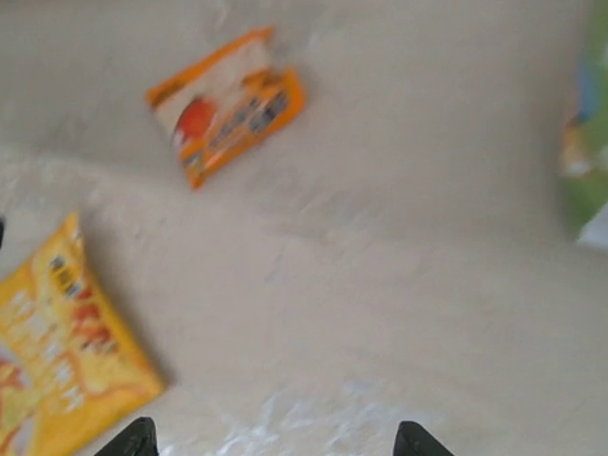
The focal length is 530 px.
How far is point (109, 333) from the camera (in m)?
0.332
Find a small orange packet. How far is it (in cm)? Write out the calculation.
Pixel: (232, 99)
Endpoints: (172, 139), (293, 68)
Apparent span = sqrt((293 - 172)^2 + (139 - 68)^2) = 140 px
True span ≈ 9.1 cm
Depth = focal length * true span / apparent span = 530 * 9.1 / 140 = 34.5 cm
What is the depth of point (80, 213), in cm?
37.8
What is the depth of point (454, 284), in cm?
30.1
